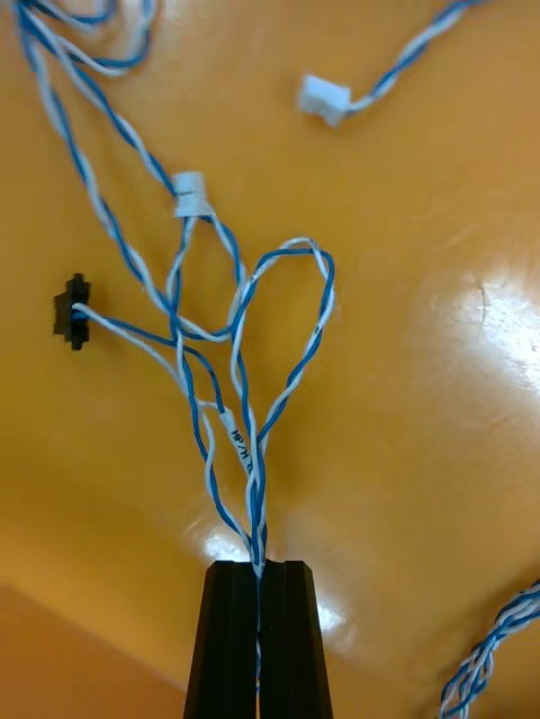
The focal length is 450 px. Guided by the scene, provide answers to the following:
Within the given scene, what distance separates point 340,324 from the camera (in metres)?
0.10

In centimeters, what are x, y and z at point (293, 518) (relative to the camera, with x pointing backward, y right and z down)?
(-11.7, 0.9, 4.2)

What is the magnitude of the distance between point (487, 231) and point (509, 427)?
0.05 meters

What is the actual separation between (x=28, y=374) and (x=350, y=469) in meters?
0.08

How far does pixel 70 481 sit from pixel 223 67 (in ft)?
0.34

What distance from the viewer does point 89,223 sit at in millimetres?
93

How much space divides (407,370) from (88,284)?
7.4cm

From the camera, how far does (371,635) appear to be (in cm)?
13.1

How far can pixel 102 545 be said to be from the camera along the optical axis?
0.403 ft

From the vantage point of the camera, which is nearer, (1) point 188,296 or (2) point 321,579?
(1) point 188,296

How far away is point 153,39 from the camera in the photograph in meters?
0.08

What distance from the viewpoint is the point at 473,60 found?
0.08 m

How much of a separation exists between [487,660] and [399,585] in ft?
0.11

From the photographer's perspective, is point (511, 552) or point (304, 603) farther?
point (511, 552)

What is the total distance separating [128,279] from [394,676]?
14.3 centimetres

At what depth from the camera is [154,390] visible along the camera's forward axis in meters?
0.11

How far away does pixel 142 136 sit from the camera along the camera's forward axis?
0.09 meters

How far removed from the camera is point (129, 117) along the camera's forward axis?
0.282 ft

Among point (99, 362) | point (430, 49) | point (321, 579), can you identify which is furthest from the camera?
point (321, 579)

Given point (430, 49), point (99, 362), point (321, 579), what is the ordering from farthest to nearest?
point (321, 579), point (99, 362), point (430, 49)

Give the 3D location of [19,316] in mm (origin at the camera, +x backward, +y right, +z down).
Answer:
(-101, -55, -10)

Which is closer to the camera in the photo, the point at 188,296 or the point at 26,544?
the point at 188,296

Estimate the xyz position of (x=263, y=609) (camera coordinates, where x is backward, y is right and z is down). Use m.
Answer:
(-0.088, 0.001, 0.050)
